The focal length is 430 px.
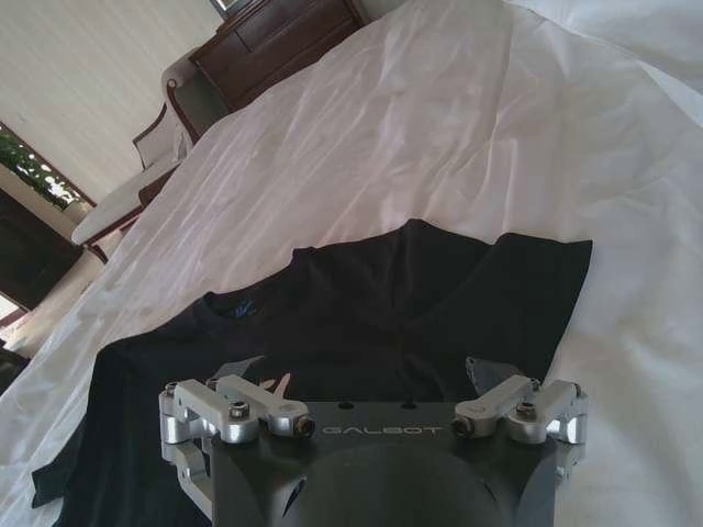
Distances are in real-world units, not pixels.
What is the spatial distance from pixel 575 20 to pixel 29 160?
5.506m

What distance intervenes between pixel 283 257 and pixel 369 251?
16.5 cm

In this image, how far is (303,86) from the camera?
1.326 m

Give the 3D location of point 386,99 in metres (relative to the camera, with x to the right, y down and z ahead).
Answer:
(0.074, -0.319, 0.819)

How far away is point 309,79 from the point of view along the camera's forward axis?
135.2 centimetres

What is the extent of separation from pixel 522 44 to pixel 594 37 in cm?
19.3

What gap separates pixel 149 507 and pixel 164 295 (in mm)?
435

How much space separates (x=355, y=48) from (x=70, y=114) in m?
3.462

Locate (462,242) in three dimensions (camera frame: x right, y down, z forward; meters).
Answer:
(0.112, -0.024, 0.416)

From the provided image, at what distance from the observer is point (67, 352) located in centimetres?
82.8

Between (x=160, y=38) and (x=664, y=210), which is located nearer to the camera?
(x=664, y=210)

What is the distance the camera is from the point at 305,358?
1.484 feet

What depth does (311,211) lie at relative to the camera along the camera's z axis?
677 millimetres

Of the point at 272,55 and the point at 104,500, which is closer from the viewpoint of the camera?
the point at 104,500

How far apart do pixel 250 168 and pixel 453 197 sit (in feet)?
2.135

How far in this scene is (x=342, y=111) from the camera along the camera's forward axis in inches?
36.37

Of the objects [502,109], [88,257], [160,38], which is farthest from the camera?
[88,257]

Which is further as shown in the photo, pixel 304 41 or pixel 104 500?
pixel 304 41

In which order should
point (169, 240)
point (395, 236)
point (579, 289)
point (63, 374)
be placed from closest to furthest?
point (579, 289)
point (395, 236)
point (63, 374)
point (169, 240)

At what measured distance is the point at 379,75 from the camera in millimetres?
963

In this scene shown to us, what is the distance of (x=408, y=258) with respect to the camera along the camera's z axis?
44.2 centimetres

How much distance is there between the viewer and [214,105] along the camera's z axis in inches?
127.60

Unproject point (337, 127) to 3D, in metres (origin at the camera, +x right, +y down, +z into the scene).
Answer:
(-0.019, -0.280, 0.869)
